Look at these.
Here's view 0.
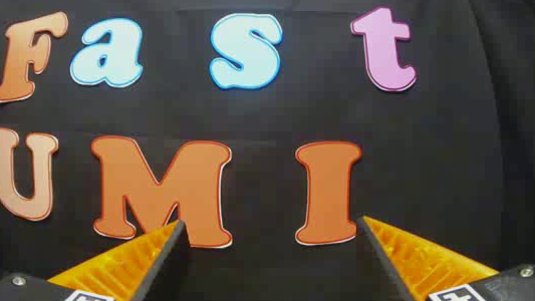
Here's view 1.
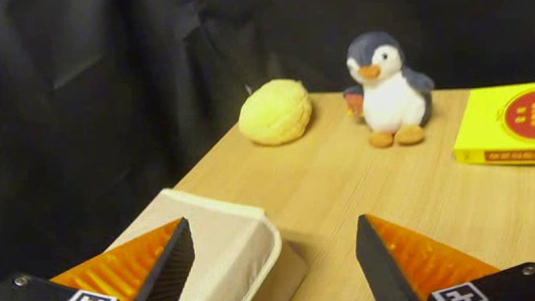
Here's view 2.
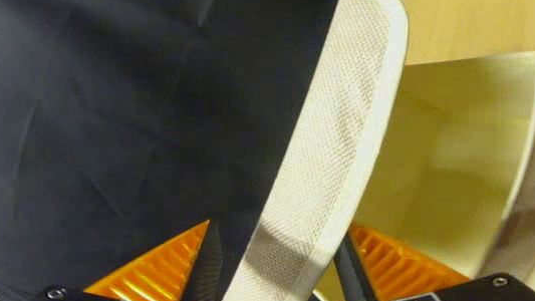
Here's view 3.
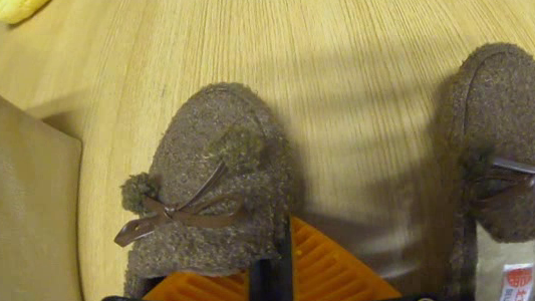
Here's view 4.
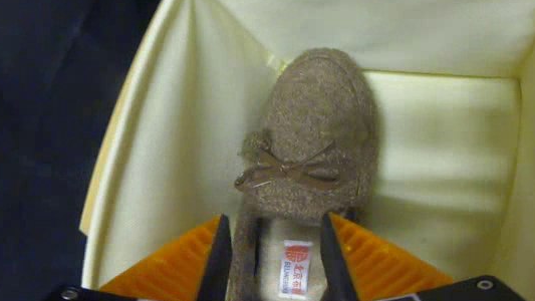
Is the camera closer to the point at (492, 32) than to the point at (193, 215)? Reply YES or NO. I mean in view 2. YES
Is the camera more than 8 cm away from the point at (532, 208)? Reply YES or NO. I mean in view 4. YES
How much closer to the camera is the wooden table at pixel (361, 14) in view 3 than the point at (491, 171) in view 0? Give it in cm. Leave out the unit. 59.8
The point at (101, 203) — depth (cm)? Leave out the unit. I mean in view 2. 84.4
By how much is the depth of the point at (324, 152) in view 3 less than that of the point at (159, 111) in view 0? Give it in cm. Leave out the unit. 60.4
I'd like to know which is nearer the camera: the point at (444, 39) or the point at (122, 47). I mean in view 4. point at (444, 39)
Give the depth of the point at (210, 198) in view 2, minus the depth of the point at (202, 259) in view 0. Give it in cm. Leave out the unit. 20.4
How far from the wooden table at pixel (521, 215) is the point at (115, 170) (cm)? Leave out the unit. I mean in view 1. 104.3
